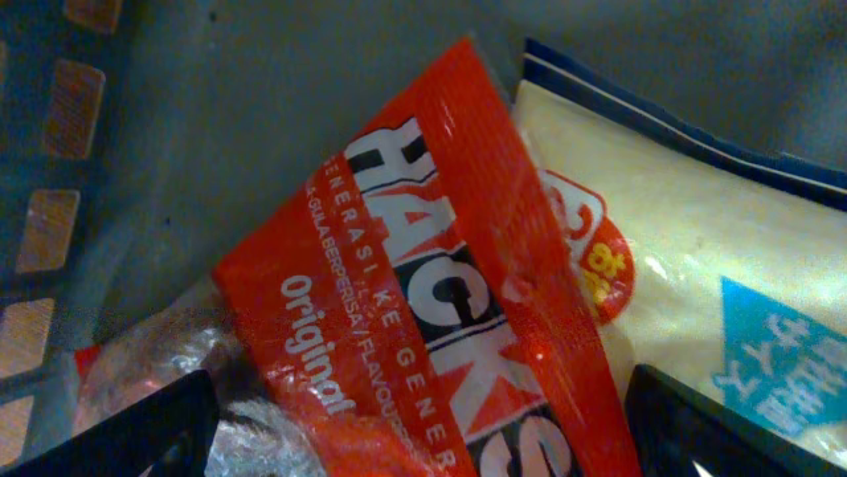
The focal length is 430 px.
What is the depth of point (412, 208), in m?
0.093
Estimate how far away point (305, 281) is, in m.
0.091
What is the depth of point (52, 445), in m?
0.148
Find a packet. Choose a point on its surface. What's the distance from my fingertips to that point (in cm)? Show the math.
Where the fingertips would meet: at (421, 392), depth ≈ 9.5 cm
Packet: at (707, 244), depth ≈ 8.8 cm
Ahead = object depth − fingertip depth = 8.8 − 9.5 = -0.7 cm
Right of the fingertips ≈ 5.9 cm
Down from the fingertips ≈ -3.3 cm
Total distance = √(ahead² + right² + down²) = √((-0.7)² + 5.9² + (-3.3)²) = 6.8 cm
